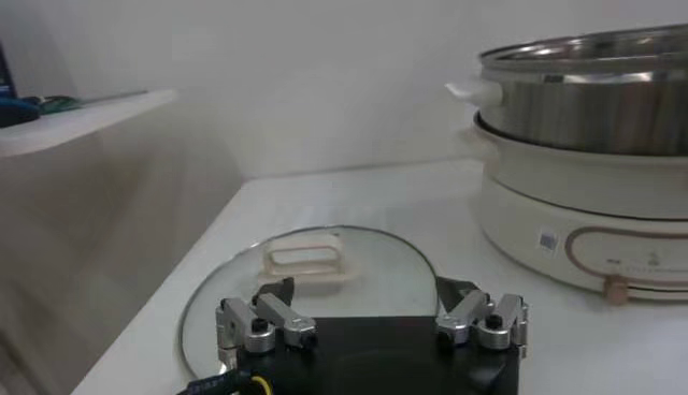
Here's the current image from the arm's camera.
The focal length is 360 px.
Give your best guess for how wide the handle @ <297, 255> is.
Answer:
About 4.2cm
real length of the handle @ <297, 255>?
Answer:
About 8.5cm
